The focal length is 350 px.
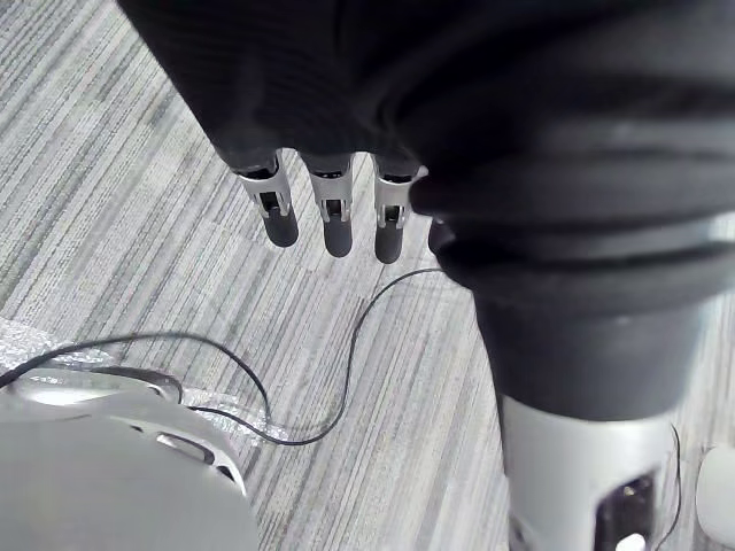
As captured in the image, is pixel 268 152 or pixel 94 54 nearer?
pixel 268 152

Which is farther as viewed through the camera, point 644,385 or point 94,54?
point 94,54

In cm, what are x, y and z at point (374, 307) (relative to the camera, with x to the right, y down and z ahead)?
(-0.1, 3.6, 67.5)

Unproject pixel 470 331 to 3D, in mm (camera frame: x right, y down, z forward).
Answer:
(215, 97, 781)

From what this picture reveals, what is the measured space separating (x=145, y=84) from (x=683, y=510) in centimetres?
178.1

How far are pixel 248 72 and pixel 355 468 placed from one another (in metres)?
0.681

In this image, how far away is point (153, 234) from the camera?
1.708 ft

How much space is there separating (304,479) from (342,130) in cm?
63.9

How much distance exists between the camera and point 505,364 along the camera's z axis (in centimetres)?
6.7

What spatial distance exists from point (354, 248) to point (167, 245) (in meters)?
0.308

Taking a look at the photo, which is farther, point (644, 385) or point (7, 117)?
point (7, 117)

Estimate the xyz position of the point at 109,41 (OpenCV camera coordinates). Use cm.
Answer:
(-39.0, -36.3, 50.1)

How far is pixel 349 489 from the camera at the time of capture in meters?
0.628

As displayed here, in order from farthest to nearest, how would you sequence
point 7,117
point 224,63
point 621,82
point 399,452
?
point 399,452 → point 7,117 → point 224,63 → point 621,82

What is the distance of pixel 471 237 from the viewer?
63mm

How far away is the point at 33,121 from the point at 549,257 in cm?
68.3

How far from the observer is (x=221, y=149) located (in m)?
0.096

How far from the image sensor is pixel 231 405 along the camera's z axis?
55.1 centimetres

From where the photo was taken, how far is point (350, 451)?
634mm

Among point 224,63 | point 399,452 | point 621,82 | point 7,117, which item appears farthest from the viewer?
point 399,452

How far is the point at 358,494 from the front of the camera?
63.5 cm

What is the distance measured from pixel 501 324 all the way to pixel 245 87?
7.0 cm

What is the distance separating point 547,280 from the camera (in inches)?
2.12
